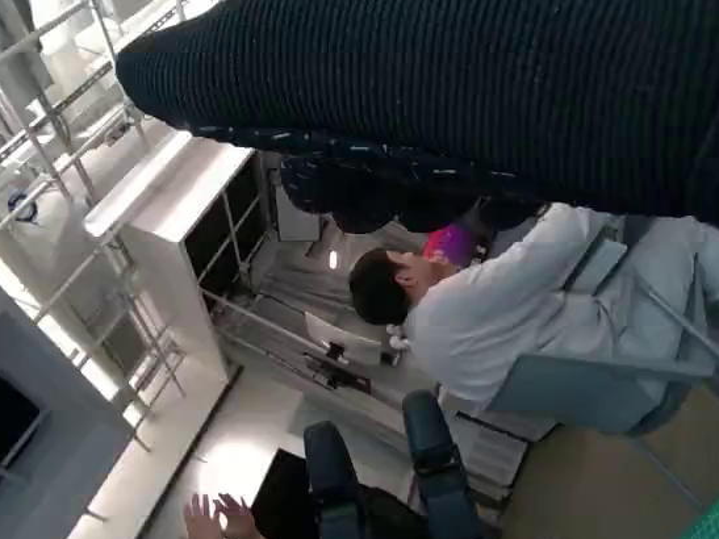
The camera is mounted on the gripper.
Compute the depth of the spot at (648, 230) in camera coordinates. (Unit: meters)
1.38 metres
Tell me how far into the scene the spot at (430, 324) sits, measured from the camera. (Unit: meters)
1.31 metres
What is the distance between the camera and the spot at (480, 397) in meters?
1.32 metres
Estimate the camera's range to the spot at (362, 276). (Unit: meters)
1.46 metres
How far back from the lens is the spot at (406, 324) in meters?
1.41 metres
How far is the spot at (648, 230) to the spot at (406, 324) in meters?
0.68 metres
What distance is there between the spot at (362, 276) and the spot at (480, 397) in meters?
0.45 metres
